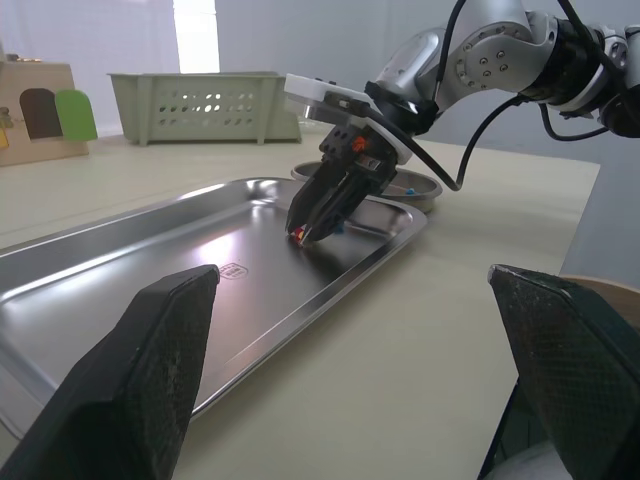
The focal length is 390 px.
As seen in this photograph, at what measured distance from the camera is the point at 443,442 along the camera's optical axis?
0.16 metres

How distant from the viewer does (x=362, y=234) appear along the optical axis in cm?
35.2

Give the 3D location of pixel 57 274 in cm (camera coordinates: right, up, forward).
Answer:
(-18.9, -2.5, 27.3)

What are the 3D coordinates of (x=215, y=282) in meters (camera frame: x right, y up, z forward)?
(-0.028, -0.011, 0.100)

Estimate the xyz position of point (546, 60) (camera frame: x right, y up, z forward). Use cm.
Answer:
(16.9, 13.7, 29.9)

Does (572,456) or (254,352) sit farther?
(254,352)

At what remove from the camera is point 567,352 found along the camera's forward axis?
0.07m

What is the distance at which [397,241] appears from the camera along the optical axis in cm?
29.3

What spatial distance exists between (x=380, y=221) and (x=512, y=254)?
113mm

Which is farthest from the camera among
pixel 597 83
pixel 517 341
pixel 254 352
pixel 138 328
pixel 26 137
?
pixel 26 137

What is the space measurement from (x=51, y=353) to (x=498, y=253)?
31.9 cm

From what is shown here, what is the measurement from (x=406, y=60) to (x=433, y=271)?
17.2cm

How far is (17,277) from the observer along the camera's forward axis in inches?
10.03

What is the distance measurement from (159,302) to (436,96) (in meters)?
0.31

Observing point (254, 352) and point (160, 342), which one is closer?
point (160, 342)

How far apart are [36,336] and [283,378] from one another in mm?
147

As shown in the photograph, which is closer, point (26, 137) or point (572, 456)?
point (572, 456)

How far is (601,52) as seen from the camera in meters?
0.30

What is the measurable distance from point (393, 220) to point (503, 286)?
255mm

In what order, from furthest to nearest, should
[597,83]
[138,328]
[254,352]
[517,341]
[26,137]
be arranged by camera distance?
[26,137] → [597,83] → [254,352] → [517,341] → [138,328]

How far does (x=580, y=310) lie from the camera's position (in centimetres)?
6.9

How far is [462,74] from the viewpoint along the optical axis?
12.30 inches

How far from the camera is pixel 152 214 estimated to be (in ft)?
1.12
